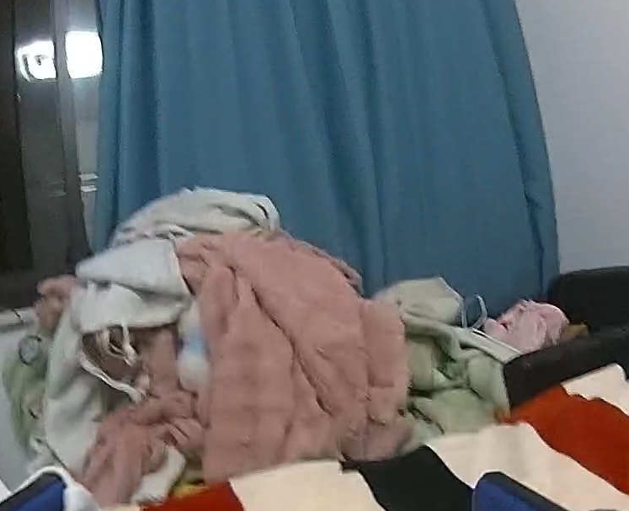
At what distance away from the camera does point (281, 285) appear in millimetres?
1156

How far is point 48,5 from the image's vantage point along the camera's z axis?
5.600 feet

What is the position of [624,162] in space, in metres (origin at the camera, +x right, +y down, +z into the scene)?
(0.919, -0.295, 1.688)

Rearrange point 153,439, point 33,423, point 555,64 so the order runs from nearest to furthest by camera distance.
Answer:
point 153,439, point 33,423, point 555,64

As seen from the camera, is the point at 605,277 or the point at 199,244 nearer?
the point at 199,244

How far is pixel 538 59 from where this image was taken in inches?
77.43

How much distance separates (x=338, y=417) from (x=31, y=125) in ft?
4.088

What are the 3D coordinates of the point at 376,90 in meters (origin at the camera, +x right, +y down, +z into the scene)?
(0.189, -0.496, 1.828)

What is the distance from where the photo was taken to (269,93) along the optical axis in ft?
5.677

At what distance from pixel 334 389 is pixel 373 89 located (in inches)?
41.25

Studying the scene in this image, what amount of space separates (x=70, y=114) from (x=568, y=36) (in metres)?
1.553

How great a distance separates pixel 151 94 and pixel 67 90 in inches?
11.79

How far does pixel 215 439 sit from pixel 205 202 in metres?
0.556

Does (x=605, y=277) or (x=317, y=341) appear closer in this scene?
(x=317, y=341)

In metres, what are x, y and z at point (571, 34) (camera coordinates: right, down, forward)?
(0.822, -0.719, 1.800)

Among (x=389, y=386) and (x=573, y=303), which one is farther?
(x=573, y=303)

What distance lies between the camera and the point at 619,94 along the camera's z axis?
166.2 cm

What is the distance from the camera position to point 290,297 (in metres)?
1.145

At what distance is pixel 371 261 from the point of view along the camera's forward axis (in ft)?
5.780

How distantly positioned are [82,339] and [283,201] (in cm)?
77.3

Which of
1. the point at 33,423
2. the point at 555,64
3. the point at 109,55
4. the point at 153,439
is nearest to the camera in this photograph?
the point at 153,439

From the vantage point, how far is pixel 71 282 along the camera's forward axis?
124.7 centimetres

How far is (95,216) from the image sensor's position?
153.4 cm
